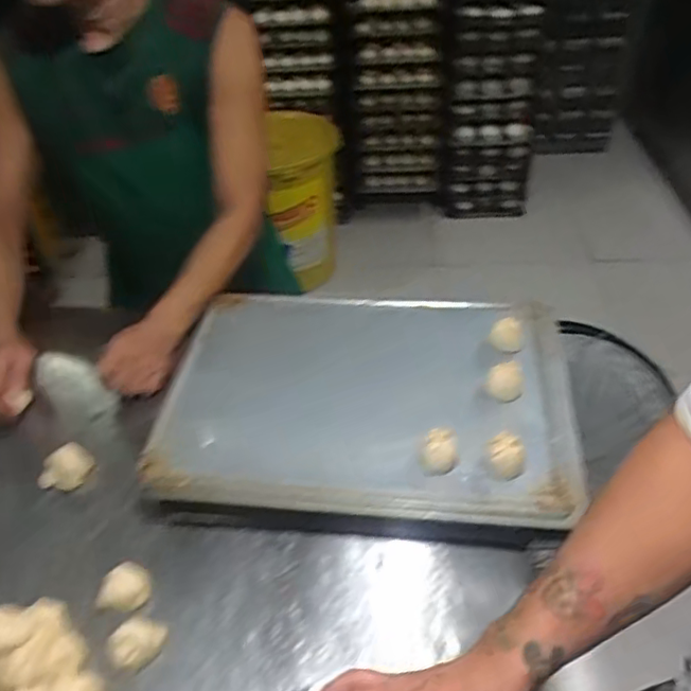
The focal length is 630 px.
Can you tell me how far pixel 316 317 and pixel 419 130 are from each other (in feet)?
5.136

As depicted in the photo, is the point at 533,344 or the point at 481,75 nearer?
the point at 533,344

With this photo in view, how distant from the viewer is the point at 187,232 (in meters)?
1.142

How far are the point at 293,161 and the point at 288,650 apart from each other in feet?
5.062

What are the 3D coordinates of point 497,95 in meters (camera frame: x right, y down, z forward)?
(0.522, -0.856, 2.155)

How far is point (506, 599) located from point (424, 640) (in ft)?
0.299

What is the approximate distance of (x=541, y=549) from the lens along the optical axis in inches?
25.42

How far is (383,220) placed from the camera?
2381 millimetres

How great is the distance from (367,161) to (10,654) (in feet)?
6.292

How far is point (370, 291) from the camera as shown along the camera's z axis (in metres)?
2.475

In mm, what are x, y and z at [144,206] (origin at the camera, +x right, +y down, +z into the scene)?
(-328, -227, 1026)

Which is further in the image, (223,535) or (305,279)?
(305,279)

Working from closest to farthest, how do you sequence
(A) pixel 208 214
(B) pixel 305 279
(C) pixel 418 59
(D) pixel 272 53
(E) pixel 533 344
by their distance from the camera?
1. (E) pixel 533 344
2. (A) pixel 208 214
3. (D) pixel 272 53
4. (C) pixel 418 59
5. (B) pixel 305 279

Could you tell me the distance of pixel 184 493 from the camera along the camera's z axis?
0.652 m

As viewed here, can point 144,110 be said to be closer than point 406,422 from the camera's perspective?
No

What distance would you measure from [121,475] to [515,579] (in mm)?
501

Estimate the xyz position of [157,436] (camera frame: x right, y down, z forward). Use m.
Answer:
(-0.216, 0.104, 0.719)

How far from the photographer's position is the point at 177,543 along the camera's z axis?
2.235 ft

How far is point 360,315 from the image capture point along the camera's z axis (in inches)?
33.20

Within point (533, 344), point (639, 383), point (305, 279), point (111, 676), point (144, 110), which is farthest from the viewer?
point (305, 279)

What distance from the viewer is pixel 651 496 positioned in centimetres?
45.4

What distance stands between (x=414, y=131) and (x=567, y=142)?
27.51 inches

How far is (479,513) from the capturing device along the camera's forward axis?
2.036 ft
